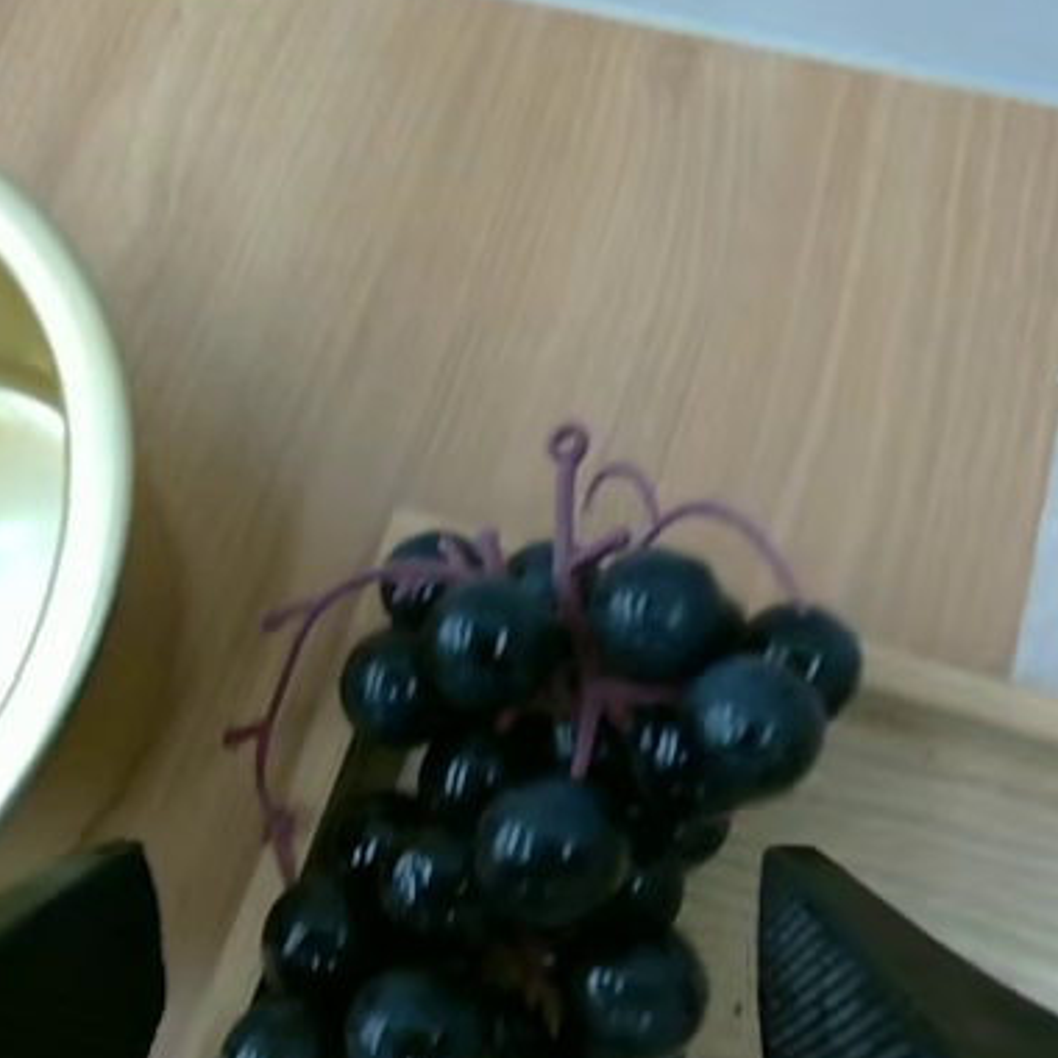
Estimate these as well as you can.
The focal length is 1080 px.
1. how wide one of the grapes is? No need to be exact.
about 2 centimeters
